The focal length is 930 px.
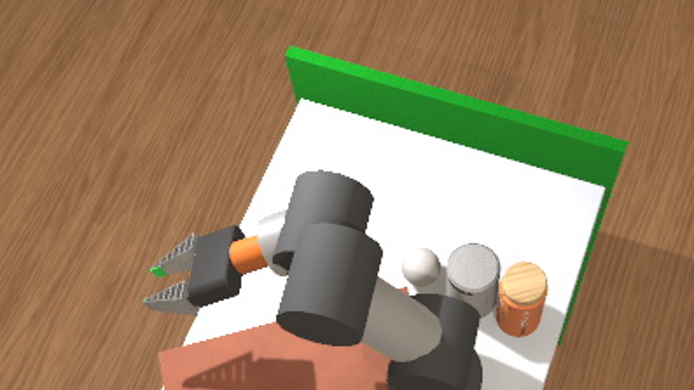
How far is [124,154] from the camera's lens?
94.03 inches

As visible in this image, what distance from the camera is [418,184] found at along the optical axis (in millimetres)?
1443

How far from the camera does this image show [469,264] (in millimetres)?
1249

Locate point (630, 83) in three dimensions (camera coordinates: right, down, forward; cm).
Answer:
(72.3, -28.6, 235.3)

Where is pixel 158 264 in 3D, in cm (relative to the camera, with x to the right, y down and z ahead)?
(-24.3, 9.2, 123.1)

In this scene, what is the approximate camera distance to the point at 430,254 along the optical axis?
1.328 m

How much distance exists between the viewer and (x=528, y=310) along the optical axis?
1.211m

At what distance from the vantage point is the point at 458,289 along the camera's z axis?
1.241m

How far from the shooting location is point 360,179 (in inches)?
57.36

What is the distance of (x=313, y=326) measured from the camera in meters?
1.033

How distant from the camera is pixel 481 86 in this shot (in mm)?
2389
